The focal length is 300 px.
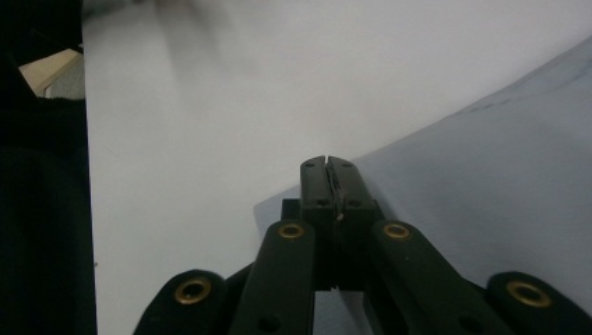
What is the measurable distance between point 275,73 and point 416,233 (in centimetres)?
18.1

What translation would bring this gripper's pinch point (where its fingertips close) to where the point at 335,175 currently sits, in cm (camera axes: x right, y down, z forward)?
(0.4, -0.4, -1.4)

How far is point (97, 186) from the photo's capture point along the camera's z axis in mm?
202

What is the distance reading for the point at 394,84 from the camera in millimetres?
200

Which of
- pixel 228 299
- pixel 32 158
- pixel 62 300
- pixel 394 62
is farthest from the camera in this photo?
pixel 32 158

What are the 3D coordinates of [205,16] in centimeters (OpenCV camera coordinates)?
(-8.3, -14.0, 27.9)

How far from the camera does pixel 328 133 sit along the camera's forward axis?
0.19m

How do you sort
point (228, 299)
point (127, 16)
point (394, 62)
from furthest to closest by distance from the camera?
1. point (127, 16)
2. point (394, 62)
3. point (228, 299)

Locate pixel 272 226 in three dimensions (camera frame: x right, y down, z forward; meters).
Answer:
(-0.006, 0.015, 0.075)

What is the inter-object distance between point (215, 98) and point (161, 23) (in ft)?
0.41

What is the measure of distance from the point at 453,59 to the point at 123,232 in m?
0.24

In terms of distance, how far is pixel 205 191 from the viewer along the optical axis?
0.606 ft

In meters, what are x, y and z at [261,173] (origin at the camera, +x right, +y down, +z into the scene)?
(-0.020, 0.004, 0.184)

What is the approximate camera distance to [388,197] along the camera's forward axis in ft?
0.52

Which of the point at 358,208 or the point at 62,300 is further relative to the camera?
the point at 62,300

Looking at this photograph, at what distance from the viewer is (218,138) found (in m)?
0.20

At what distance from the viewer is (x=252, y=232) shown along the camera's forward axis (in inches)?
6.54

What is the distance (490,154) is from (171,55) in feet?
0.82

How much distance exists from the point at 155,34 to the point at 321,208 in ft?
0.90

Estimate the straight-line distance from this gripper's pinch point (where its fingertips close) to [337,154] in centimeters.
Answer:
7.2

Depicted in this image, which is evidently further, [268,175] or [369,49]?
[369,49]

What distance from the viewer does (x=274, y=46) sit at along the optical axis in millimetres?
241

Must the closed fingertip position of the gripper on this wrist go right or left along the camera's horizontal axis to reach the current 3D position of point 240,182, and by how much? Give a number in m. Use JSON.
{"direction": "left", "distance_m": 0.042}

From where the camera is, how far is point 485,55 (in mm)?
198

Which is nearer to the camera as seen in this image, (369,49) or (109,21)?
(369,49)

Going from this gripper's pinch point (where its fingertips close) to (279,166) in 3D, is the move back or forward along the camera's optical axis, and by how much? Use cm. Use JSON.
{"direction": "forward", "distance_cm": 7.2}

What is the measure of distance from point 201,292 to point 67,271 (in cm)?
17.2
